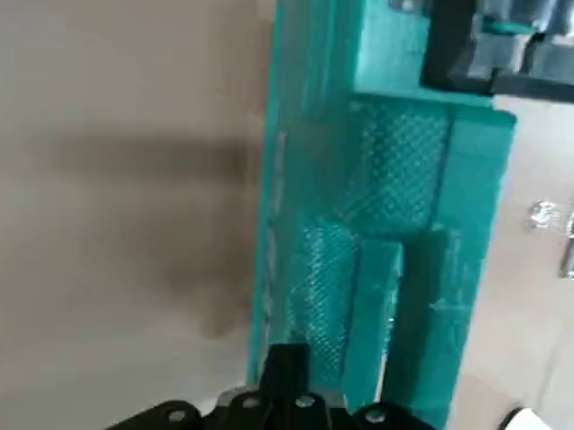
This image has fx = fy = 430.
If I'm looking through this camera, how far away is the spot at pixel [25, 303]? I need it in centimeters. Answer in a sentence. The depth of the spot at pixel [25, 303] is 29.1 cm.
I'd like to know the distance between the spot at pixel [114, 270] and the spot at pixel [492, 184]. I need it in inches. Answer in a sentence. The direct distance between the spot at pixel [114, 270] and the spot at pixel [492, 184] works out to 10.3 in.
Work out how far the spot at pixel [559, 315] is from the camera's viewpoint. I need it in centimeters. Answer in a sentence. The spot at pixel [559, 315] is at a depth of 82.0 cm.
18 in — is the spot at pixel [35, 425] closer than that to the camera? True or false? True
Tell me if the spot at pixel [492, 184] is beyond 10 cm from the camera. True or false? True
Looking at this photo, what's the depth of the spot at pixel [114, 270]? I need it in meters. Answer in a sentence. The spot at pixel [114, 270] lies at roughly 0.318 m from the camera.
